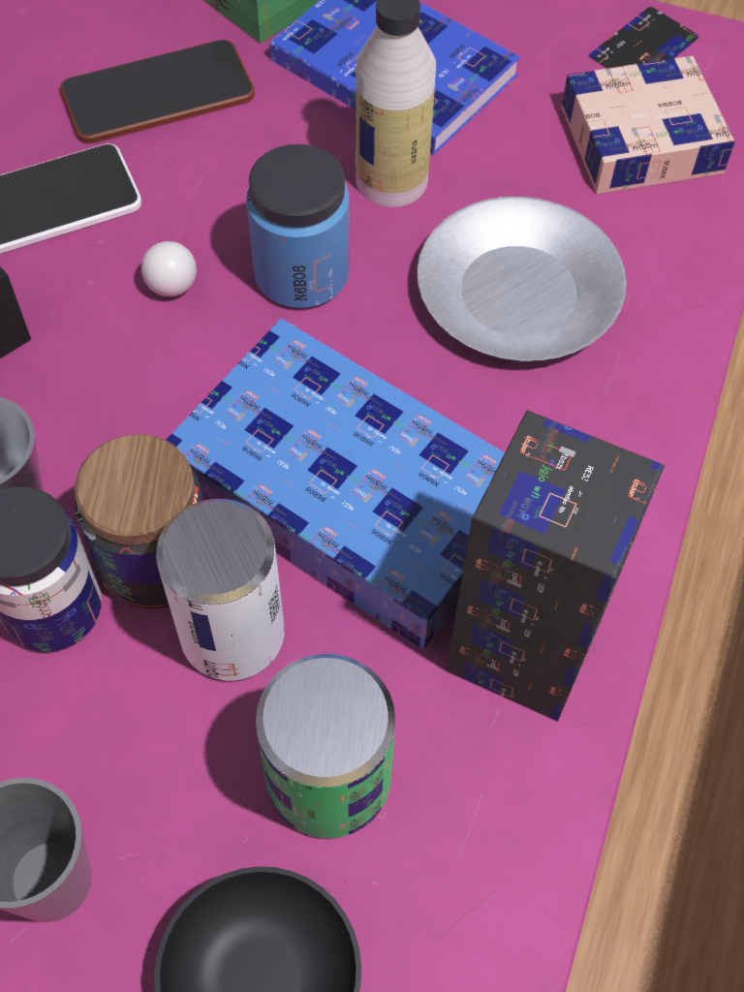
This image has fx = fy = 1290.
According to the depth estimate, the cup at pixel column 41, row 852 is 749mm from the camera.
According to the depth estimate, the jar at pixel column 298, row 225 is 869mm from the camera.
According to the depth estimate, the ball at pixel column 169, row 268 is 922mm from the camera.
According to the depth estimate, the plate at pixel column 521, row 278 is 961mm from the camera.
